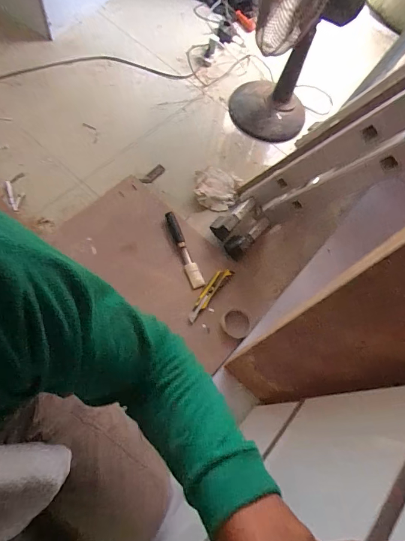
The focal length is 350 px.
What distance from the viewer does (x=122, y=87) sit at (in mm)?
1385

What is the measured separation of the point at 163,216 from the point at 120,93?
0.640 metres

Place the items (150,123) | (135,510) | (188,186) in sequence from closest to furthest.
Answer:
(135,510), (188,186), (150,123)

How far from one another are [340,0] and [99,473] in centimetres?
127.0

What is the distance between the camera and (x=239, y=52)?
57.38 inches

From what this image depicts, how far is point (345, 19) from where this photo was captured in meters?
1.026

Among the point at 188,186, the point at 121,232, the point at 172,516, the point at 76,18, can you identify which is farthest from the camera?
the point at 76,18

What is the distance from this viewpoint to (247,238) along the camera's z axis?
1.047 meters

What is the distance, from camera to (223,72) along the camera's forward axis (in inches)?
56.62

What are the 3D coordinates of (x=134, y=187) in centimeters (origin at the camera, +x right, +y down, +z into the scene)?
(-22.2, -27.1, 114.5)

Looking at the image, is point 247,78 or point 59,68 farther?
point 247,78

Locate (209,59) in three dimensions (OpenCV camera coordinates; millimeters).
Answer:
(28, -854, 1418)

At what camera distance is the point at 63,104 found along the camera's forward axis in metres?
1.321

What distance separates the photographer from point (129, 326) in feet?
1.058

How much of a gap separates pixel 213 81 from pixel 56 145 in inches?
26.06

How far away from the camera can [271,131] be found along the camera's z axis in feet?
4.455

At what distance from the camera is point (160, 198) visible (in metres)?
1.151

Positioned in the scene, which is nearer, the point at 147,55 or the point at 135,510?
the point at 135,510

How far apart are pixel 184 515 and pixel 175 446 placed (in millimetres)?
516

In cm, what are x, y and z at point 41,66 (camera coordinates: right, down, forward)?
(-59.2, -74.7, 128.2)

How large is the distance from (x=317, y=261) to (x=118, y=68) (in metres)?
1.105

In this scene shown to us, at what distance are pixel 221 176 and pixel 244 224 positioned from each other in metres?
0.213

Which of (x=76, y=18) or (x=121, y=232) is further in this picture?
(x=76, y=18)
